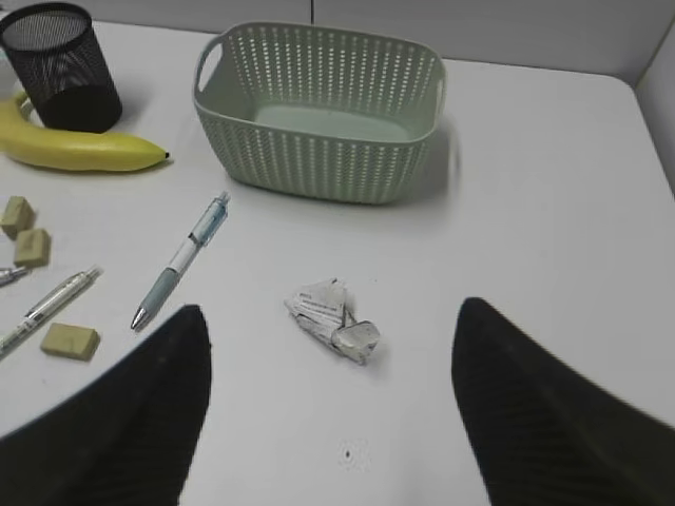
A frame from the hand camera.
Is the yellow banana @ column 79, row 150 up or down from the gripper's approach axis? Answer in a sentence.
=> Move the gripper down.
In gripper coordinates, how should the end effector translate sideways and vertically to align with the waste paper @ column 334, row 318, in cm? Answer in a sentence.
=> It's 0.4 cm to the right and 14.2 cm down in the gripper's frame.
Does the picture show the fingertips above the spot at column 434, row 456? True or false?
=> True.
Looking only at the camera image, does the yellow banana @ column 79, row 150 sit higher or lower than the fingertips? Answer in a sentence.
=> In the camera image, the yellow banana @ column 79, row 150 appears higher than the fingertips.
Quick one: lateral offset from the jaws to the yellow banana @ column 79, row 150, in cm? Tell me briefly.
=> Around 22.0 cm to the left.
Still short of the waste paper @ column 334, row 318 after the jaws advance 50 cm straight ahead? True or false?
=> False
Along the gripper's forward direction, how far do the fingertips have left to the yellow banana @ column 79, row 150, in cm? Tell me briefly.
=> 36.0 cm forward.
